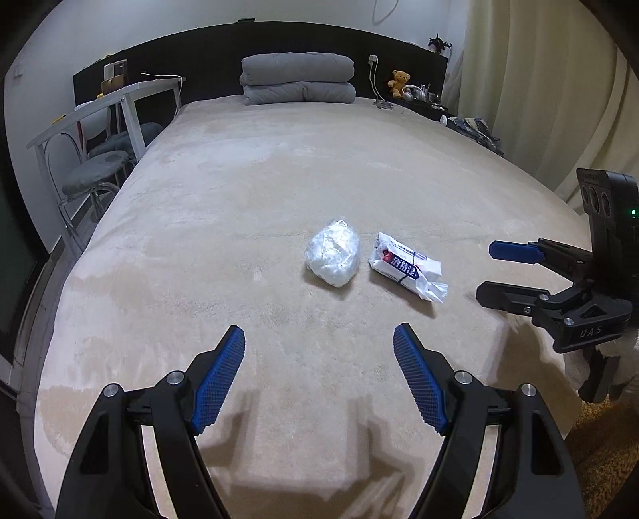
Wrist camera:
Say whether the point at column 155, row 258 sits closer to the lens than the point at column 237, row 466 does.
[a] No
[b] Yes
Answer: [a]
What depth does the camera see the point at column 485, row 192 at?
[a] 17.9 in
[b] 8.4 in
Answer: [a]
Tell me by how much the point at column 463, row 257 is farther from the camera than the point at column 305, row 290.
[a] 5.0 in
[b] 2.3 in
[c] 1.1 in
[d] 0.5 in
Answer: [b]
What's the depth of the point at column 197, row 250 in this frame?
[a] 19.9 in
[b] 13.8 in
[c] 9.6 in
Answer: [c]
